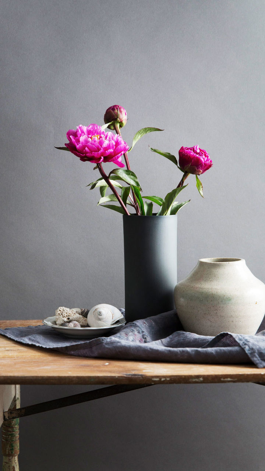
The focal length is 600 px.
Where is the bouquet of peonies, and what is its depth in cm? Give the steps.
Position in the image: (125, 178)
Edges: (67, 135), (201, 195)
Apparent size = √((201 - 67)² + (195 - 135)²) = 147 px
Real size ≈ 30.7 cm
Depth = focal length × real size / apparent size = 600 × 30.7 / 147 = 125.3 cm
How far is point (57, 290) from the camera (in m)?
1.623
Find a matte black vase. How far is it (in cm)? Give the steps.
Position in the image: (150, 265)
Edges: (147, 317), (152, 216)
Apparent size = √((152 - 147)² + (317 - 216)²) = 101 px
Real size ≈ 21.4 cm
Depth = focal length × real size / apparent size = 600 × 21.4 / 101 = 127.1 cm
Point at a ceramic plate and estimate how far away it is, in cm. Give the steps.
Position in the image: (82, 329)
Edges: (42, 323), (123, 325)
Apparent size = √((123 - 42)² + (325 - 323)²) = 81 px
Real size ≈ 16.4 cm
Depth = focal length × real size / apparent size = 600 × 16.4 / 81 = 121.5 cm
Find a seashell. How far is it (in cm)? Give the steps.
Position in the image: (103, 315)
Edges: (87, 318), (121, 313)
Apparent size = √((121 - 87)² + (318 - 313)²) = 34 px
Real size ≈ 7.0 cm
Depth = focal length × real size / apparent size = 600 × 7.0 / 34 = 123.5 cm
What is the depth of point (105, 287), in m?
1.628
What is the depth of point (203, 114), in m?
1.620
